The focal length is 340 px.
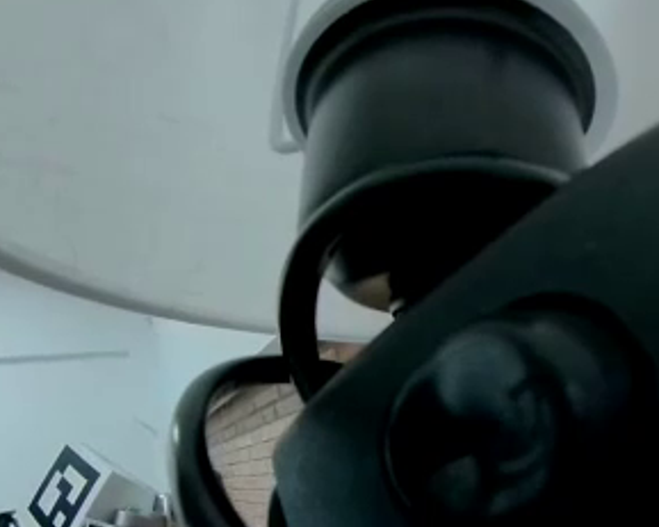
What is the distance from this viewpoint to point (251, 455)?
1.279 meters

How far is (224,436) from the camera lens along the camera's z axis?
5.263 ft

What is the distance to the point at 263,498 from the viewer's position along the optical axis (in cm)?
120.4

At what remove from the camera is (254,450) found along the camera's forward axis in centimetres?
125.7

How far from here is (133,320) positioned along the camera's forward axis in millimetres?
2865

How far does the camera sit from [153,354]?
2668mm
